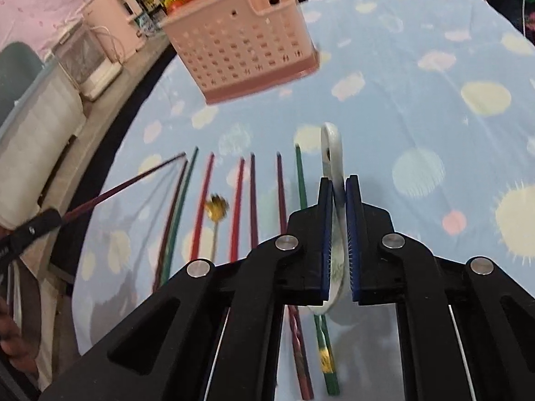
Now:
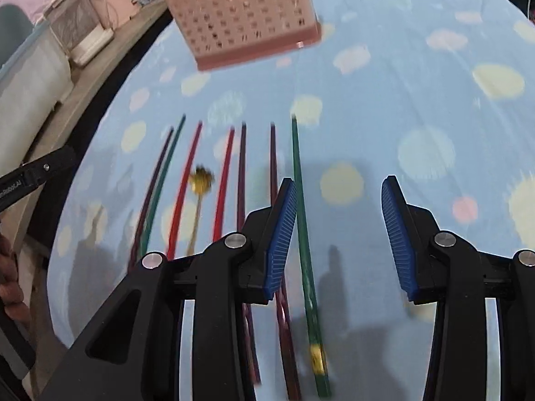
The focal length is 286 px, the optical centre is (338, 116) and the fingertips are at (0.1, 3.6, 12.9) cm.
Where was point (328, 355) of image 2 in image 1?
[336, 356]
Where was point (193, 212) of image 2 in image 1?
[211, 236]
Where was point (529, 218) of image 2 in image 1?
[515, 227]
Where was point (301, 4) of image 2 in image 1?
[297, 37]
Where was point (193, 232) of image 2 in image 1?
[212, 254]
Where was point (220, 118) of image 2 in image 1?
[230, 149]
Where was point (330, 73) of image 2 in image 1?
[328, 101]
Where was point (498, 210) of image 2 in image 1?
[485, 221]
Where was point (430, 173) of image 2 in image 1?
[421, 190]
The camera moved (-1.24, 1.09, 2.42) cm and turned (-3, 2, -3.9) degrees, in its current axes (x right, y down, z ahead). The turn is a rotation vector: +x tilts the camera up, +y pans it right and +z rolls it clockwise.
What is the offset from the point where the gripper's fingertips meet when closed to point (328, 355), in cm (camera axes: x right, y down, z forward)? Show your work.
Same point in image 1: (336, 356)
Lens distortion: too large to triangulate
Depth ≈ 13.2 cm
Right of the camera ≈ -0.6 cm
Down from the camera ≈ 15.0 cm
Offset = (right, down, depth) - fingertips = (-0.6, 15.0, 13.2) - (0.1, 3.6, 12.9) = (-0.7, 11.4, 0.3) cm
Would the fingertips close on that exact spot? no
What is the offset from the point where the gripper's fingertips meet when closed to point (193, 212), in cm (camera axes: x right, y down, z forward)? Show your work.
Same point in image 1: (211, 236)
Lens distortion: too large to triangulate
Depth ≈ 22.5 cm
Right of the camera ≈ -13.2 cm
Down from the camera ≈ 8.8 cm
Offset = (right, down, depth) - fingertips = (-13.2, 8.8, 22.5) - (0.1, 3.6, 12.9) = (-13.3, 5.2, 9.6) cm
Would the fingertips close on that exact spot? no
